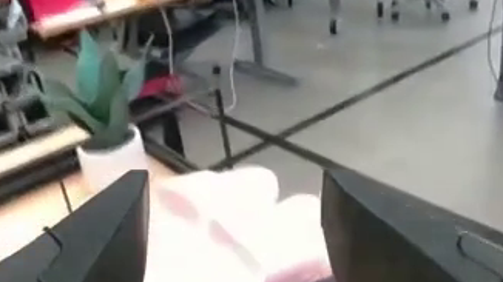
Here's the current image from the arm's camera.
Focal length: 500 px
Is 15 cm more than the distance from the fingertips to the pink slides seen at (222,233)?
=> nope
